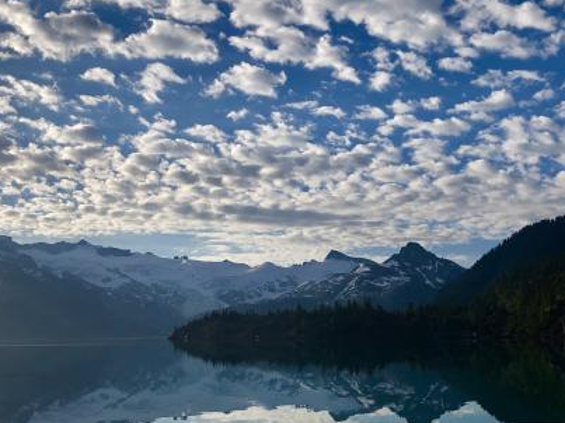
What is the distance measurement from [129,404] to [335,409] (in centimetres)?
2289

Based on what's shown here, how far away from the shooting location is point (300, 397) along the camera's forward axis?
233 ft

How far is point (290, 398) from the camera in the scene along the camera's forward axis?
69647 mm

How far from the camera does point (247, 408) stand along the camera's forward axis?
6067 centimetres

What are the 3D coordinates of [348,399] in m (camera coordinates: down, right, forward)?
(18.89, 6.56, 66.32)

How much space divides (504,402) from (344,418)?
1486 centimetres

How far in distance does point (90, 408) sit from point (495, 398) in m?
38.0

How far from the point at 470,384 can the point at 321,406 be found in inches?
984

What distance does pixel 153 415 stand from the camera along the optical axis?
56998mm

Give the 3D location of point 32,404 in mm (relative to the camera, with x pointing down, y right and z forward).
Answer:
(19692, -25441, 66602)

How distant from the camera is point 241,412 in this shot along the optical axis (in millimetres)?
57370

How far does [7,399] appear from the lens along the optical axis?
7146 cm

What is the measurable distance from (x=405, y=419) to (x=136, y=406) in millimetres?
28310

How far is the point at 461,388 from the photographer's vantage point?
72323 millimetres

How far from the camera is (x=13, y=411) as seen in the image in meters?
60.9

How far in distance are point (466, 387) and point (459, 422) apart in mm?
30874

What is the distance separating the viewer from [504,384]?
247 feet

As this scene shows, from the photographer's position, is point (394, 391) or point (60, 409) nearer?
point (60, 409)

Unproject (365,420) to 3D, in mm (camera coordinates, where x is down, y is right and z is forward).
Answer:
(15418, 6057, 48678)
